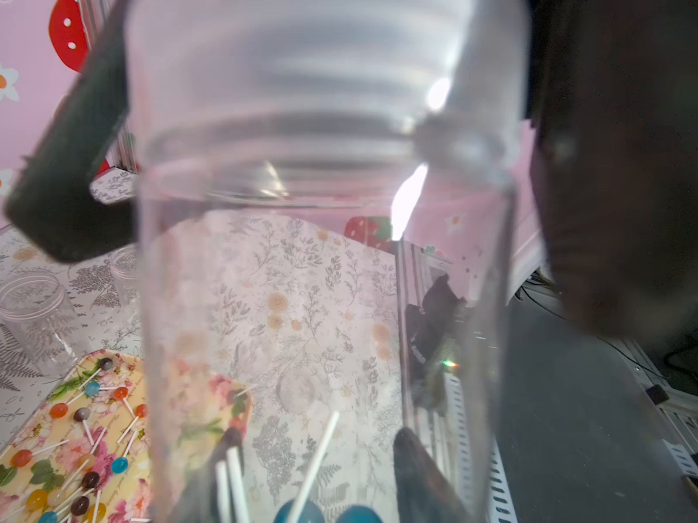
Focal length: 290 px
Operator: camera to pixel (80,478) distance pls
Use inches. Leave out the unit.
Robot: 10.3
Operator: Determine whether pixel (508,378) or pixel (97,384) is closer to the camera.
Robot: pixel (97,384)
Operator: how about pixel (154,382), is it farther than 16 inches from the camera
Reply YES or NO.
Robot: NO.
Operator: What's the z-distance of pixel (128,282) from the camera (inches)? Leave out the unit.
Robot: 17.4
Operator: how far is pixel (128,282) from pixel (51,455) in real life
Use inches. Leave out the unit.
Robot: 9.5
